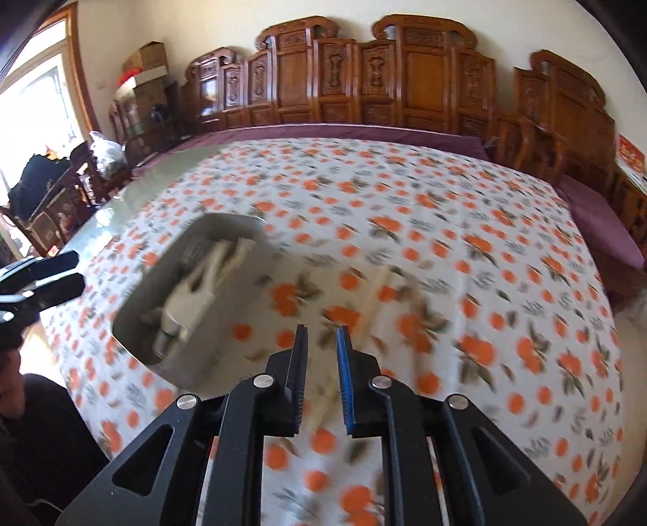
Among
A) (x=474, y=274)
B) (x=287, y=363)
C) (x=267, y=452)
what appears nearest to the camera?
(x=287, y=363)

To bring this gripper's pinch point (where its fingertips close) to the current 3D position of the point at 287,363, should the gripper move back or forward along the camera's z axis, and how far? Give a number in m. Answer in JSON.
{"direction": "back", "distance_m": 0.038}

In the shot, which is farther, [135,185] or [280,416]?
[135,185]

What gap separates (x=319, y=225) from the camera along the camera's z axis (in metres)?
0.35

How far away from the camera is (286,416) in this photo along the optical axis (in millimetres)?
68

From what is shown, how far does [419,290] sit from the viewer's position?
0.848 feet

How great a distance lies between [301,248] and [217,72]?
1.73 meters

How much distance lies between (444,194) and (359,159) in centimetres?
20.9

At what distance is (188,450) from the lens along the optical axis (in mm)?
47

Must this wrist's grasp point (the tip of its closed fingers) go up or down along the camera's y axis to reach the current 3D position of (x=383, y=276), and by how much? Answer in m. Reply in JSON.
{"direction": "up", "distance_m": 0.033}

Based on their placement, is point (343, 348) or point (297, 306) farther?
point (297, 306)

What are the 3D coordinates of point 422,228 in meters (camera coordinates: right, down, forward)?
(0.142, -0.064, 0.328)

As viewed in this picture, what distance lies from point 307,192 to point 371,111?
0.95m

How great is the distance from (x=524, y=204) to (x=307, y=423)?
51.8cm

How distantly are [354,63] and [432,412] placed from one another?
139.9cm

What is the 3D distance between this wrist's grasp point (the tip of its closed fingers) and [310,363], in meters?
0.10

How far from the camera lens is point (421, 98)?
90.3 cm

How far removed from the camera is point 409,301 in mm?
251

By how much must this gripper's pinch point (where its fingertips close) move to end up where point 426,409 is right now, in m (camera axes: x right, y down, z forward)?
(0.033, 0.008, -0.062)

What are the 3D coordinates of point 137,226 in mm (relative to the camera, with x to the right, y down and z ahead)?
(-418, -106, 445)

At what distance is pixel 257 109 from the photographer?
126.2 cm

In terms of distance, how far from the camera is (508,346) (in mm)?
196

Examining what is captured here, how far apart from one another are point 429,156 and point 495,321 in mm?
438

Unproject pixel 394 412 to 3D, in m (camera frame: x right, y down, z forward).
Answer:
(0.021, 0.040, 0.062)

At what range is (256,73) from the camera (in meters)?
1.12

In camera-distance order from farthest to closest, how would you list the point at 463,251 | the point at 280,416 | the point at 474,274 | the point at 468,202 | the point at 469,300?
the point at 468,202
the point at 463,251
the point at 474,274
the point at 469,300
the point at 280,416

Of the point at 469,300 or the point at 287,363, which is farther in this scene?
the point at 469,300
